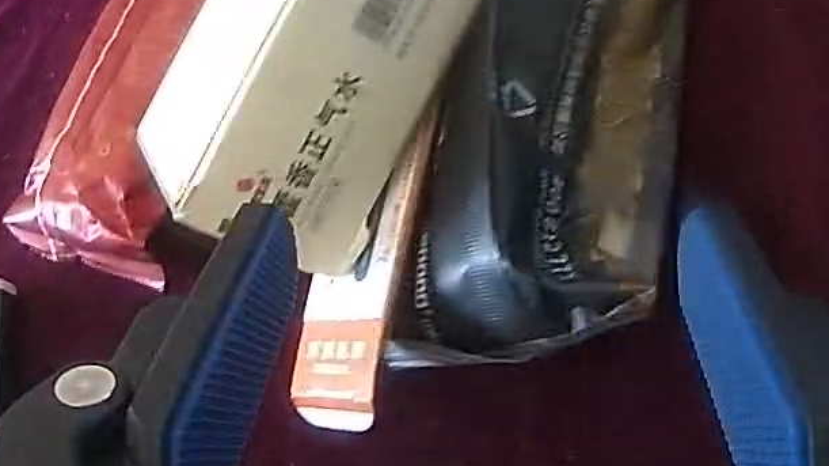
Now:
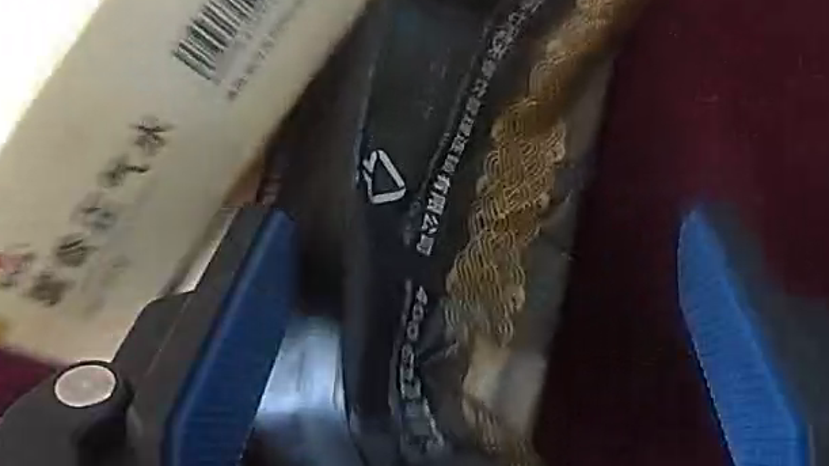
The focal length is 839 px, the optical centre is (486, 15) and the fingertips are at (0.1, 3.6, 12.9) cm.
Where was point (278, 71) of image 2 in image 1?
[432, 34]
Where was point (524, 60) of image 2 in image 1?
[616, 3]
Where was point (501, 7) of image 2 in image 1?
out of view
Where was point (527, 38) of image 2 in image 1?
out of view
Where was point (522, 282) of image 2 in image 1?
[639, 169]
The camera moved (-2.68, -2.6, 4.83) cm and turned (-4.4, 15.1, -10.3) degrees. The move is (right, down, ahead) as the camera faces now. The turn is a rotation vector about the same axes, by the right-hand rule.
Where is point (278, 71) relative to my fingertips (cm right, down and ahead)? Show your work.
Same point in image 1: (432, 34)
Lens distortion: small
Without the rotation = (432, 34) rotated by (4.4, -15.1, 10.3) degrees = (205, -62)
Parallax in y = -62 - 71 = -133 px
Pixels from centre = -62 - 15 = -77 px
Depth = (focal length · move down - pixels from centre · move ahead) / parallax = (839 · (-2.6) - (-77) · 4.83) / (-133) = (-2181.4 - (-371.91)) / (-133) = -1809.49 / (-133) = 13.6 cm
Right of the camera = (x - centre x) · depth / focal length = (278 - 486) · 13.6 / 839 = -3.4 cm
Down from the camera = (y - centre y) · depth / focal length = (71 - 15) · 13.6 / 839 = 0.9 cm
Offset = (right, down, depth) - fingertips = (-3.4, 0.9, 13.6) - (0.1, 3.6, 12.9) = (-3.5, -2.7, 0.7) cm
Would closing now pinch that exact spot? no
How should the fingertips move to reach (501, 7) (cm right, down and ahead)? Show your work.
Same point in image 1: out of view, so can't triangulate
Estimated depth ≈ 14.3 cm
Right of the camera = (x - centre x) · depth / focal length = (501 - 486) · 14.3 / 839 = 0.3 cm
Down from the camera = (y - centre y) · depth / focal length = (7 - 15) · 14.3 / 839 = -0.1 cm
Offset = (right, down, depth) - fingertips = (0.3, -0.1, 14.3) - (0.1, 3.6, 12.9) = (0.2, -3.7, 1.4) cm
Would closing now pinch that exact spot? no
